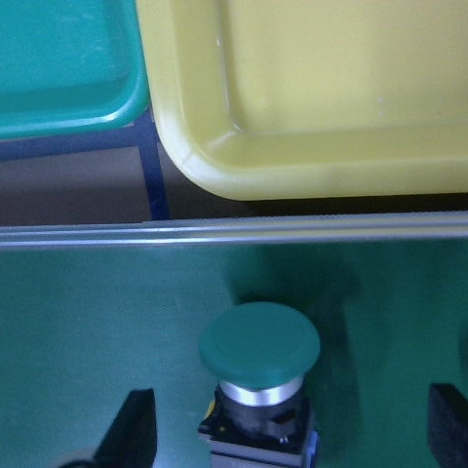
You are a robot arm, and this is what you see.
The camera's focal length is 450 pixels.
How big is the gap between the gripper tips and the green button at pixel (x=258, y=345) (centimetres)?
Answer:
Approx. 2.9 centimeters.
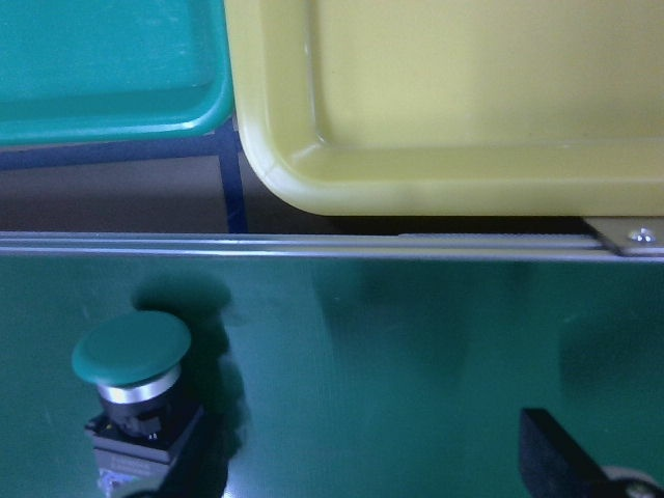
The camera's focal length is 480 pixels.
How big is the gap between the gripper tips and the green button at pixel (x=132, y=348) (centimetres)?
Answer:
Approx. 8.9 centimeters.
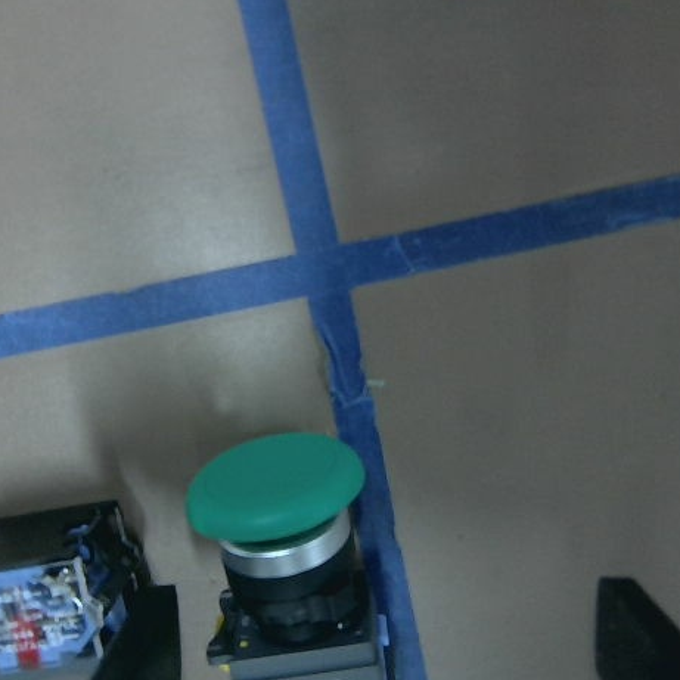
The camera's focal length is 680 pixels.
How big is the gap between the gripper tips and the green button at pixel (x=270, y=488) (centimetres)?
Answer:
Approx. 4.1 centimeters.
